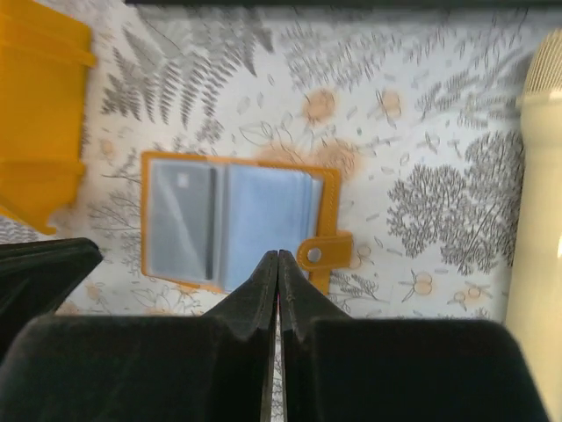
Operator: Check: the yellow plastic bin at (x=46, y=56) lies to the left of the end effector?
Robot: Yes.
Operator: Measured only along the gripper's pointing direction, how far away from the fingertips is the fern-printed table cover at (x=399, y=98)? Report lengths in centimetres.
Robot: That'd be 11.1 cm.
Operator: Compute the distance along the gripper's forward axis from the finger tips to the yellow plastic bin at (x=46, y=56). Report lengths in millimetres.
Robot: Around 164 mm forward.
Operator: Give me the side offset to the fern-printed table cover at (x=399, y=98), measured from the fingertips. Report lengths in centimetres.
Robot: Maybe 7.4 cm right.
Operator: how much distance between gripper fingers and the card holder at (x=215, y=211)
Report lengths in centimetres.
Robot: 12.6 cm away.
